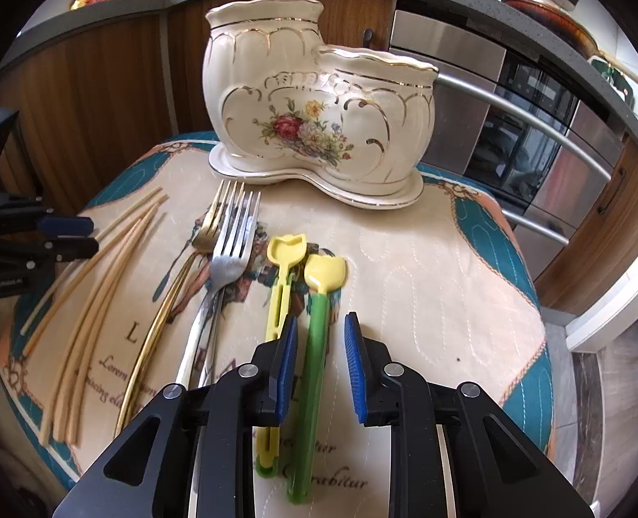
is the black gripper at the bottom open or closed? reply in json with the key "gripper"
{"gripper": "open"}
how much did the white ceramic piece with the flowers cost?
can't tell from the photo
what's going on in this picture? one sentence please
a black gripper with blue-tipped jaws reaches over a cloth-covered surface in a kitchen, where metal forks, wooden sticks and yellow and green utensils lie in front of a white ceramic holder with a flower design.
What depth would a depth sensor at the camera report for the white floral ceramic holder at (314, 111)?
The camera is 0.136 m from the white floral ceramic holder at (314, 111).
